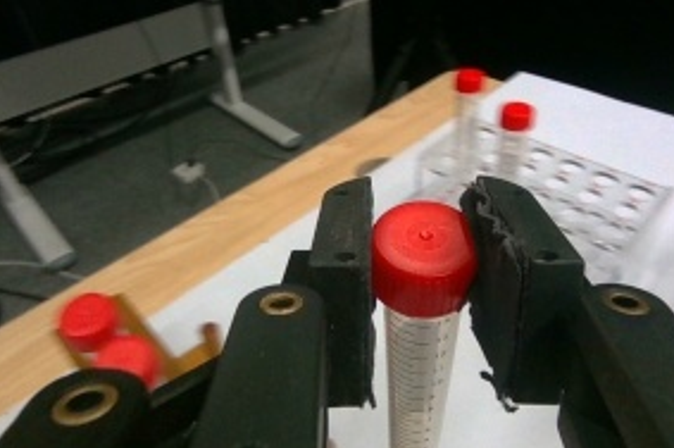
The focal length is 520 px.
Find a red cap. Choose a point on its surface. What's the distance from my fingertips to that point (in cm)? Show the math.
Where the fingertips would meet: at (418, 240), depth ≈ 11.4 cm
Red cap: at (425, 251), depth ≈ 8.4 cm
Ahead = object depth - fingertip depth = 8.4 - 11.4 = -3.0 cm
Right of the fingertips ≈ -0.1 cm
Down from the fingertips ≈ 0.0 cm
Straight-line distance = sqrt(ahead^2 + right^2 + down^2) = sqrt((-3.0)^2 + (-0.1)^2 + 0.0^2) = 3.0 cm
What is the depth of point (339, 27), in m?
2.501
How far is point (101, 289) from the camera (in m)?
0.412
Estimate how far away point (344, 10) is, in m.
2.685
